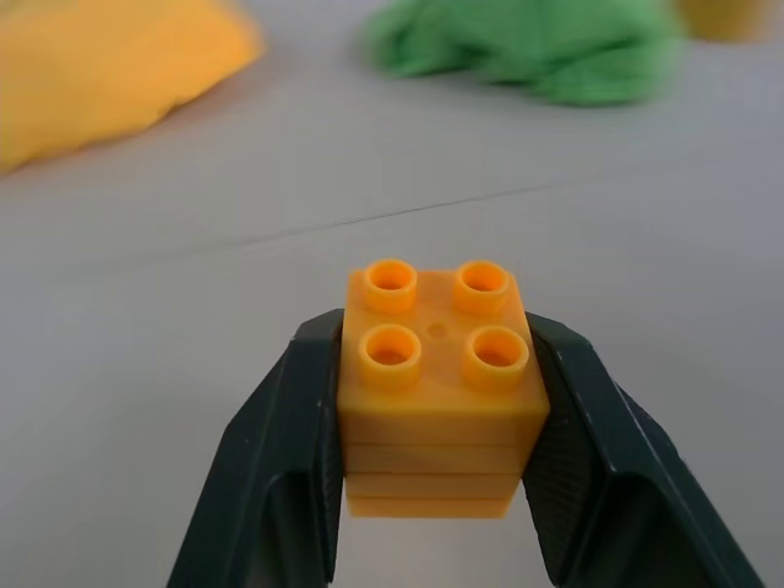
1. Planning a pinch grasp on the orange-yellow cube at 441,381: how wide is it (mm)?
About 31 mm across.
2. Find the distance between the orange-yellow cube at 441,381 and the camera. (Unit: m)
The camera is 0.073 m from the orange-yellow cube at 441,381.
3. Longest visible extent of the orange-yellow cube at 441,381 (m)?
About 0.045 m, I think.
